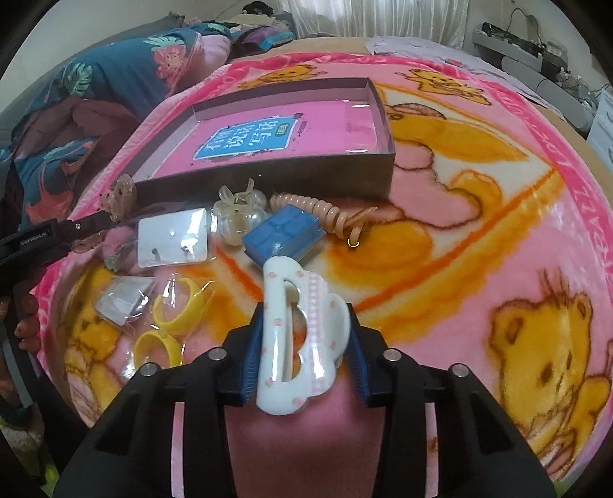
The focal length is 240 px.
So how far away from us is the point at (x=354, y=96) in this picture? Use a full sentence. In this image, the depth of the point at (x=354, y=96) is roughly 0.283 m.
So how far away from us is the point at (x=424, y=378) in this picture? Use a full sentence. In this image, the depth of the point at (x=424, y=378) is roughly 0.068 m.
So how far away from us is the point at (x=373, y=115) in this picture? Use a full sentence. In this image, the depth of the point at (x=373, y=115) is roughly 0.243 m.
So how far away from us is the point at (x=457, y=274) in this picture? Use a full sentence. In this image, the depth of the point at (x=457, y=274) is roughly 0.127 m.
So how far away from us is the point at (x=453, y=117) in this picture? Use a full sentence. In this image, the depth of the point at (x=453, y=117) is roughly 0.248 m.
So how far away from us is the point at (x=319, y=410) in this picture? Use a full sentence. In this image, the depth of the point at (x=319, y=410) is roughly 0.094 m.
